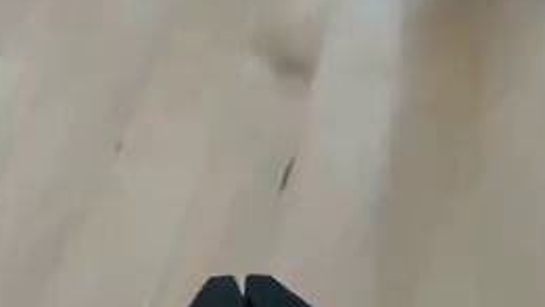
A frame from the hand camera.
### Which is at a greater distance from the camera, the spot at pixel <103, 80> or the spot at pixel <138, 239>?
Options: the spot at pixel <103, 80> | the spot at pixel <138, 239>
the spot at pixel <103, 80>

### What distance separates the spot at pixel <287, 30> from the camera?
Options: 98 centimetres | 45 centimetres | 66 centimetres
45 centimetres

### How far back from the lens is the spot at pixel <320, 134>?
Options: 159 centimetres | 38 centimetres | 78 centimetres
38 centimetres

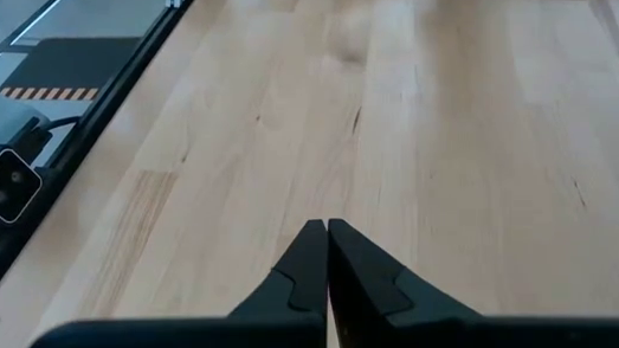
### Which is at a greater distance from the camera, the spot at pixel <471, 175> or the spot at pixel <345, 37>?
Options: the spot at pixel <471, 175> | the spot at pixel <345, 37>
the spot at pixel <345, 37>

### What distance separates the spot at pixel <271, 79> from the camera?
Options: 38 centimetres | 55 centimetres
38 centimetres

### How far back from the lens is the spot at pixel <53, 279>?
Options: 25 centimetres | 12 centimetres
25 centimetres

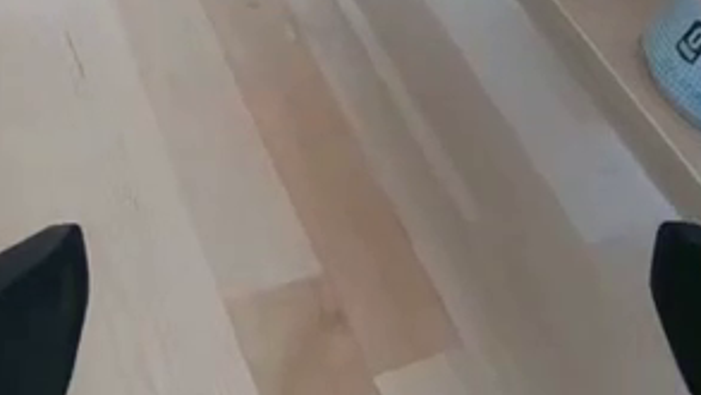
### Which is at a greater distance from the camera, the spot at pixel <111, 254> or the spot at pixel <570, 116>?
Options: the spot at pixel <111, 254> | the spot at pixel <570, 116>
the spot at pixel <570, 116>

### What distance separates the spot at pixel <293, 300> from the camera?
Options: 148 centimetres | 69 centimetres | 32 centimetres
32 centimetres

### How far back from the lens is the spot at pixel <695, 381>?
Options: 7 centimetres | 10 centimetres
10 centimetres

